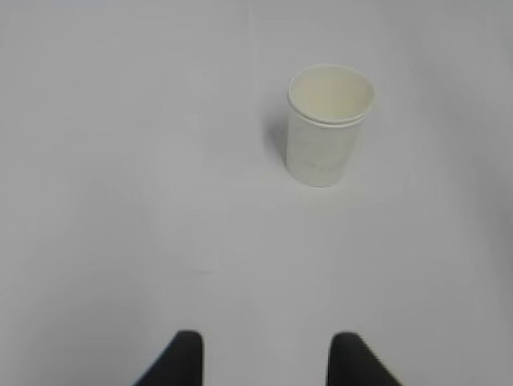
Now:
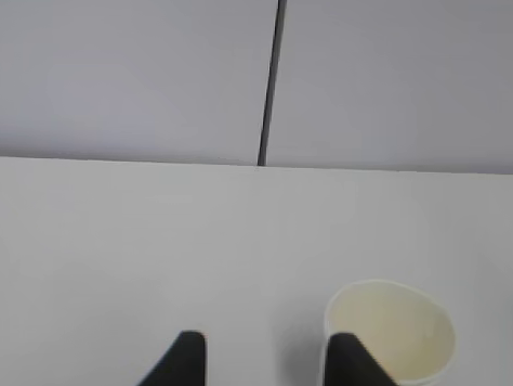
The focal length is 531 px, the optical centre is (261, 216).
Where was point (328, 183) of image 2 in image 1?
[305, 4]
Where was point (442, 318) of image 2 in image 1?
[366, 88]
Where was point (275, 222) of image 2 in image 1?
[260, 38]
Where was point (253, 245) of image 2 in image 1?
[243, 56]
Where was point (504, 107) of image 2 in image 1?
out of view
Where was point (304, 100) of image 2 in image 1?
out of view
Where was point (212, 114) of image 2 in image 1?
out of view
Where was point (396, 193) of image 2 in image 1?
[362, 11]
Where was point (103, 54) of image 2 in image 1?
out of view
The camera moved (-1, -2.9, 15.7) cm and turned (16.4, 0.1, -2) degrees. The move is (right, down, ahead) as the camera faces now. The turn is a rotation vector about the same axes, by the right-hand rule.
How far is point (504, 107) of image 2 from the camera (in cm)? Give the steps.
Same point in image 1: out of view, so can't triangulate
Estimated depth ≈ 59.5 cm
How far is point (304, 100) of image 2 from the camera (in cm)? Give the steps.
Same point in image 1: out of view, so can't triangulate
Estimated depth ≈ 55.6 cm
